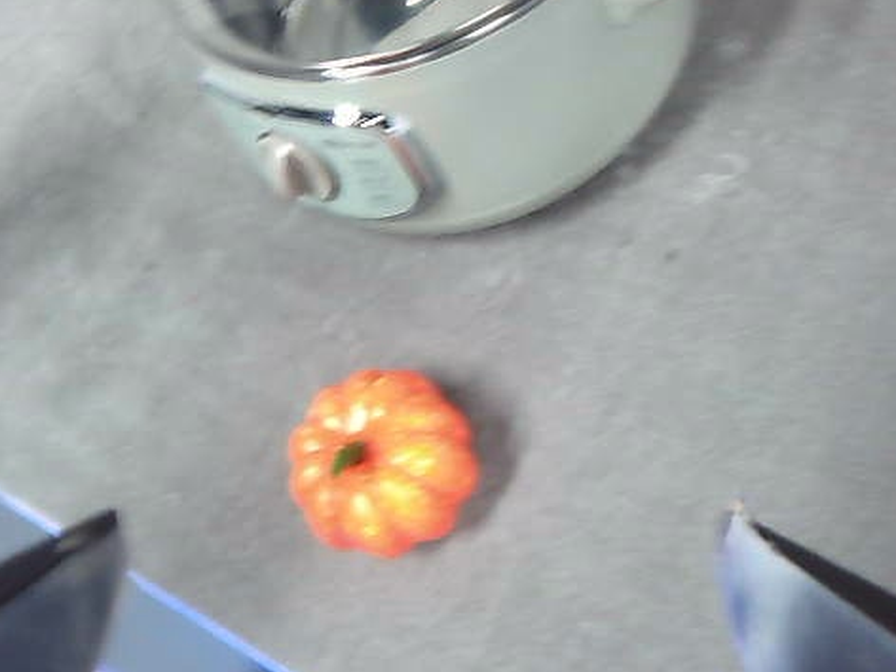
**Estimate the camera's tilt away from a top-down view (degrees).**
30

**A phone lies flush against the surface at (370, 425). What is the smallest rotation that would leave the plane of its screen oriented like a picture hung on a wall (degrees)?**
79

